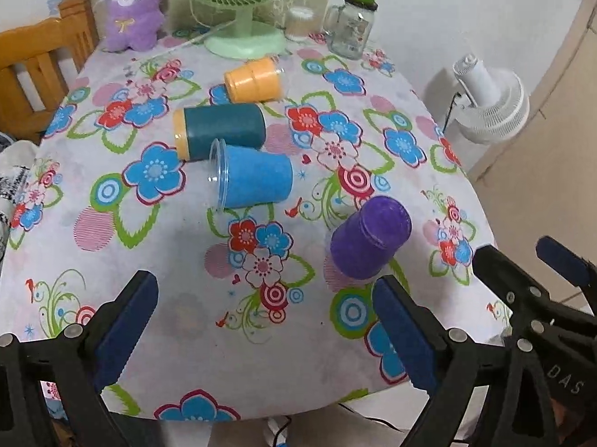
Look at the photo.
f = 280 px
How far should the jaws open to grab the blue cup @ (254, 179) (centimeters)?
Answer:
Around 7.9 cm
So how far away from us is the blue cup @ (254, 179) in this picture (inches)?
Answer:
Around 10.7 in
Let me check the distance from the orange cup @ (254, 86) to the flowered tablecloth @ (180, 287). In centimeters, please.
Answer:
Around 28.5 cm
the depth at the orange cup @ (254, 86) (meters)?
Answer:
Around 0.376 m
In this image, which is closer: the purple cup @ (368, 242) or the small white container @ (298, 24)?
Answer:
The purple cup
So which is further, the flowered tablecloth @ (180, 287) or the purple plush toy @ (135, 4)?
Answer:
The purple plush toy
